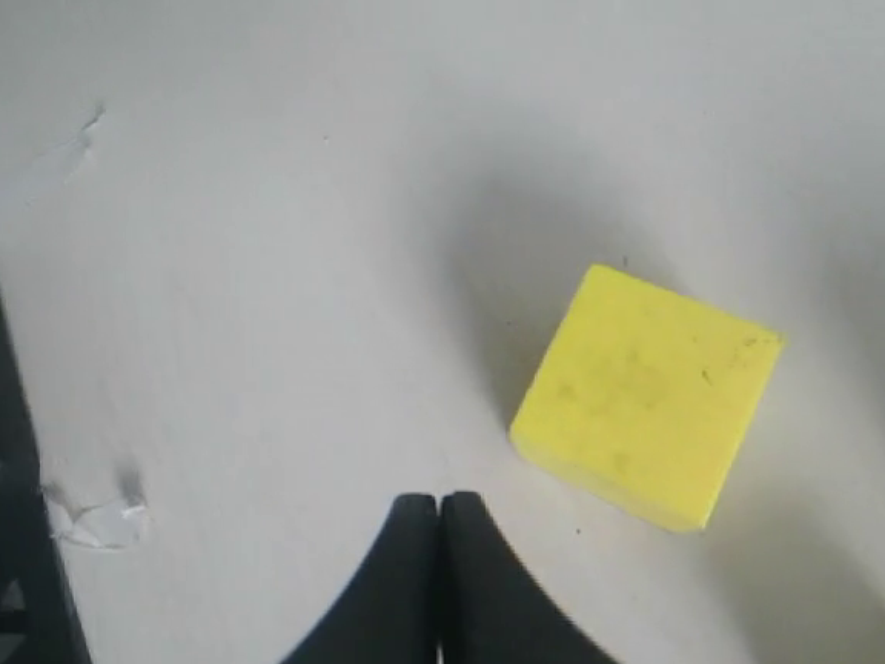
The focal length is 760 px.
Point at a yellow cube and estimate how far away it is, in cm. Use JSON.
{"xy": [647, 392], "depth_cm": 21.7}
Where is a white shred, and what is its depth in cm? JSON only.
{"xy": [94, 515], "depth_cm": 30.8}
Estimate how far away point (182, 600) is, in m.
0.291
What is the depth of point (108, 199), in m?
0.349
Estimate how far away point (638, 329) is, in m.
0.223
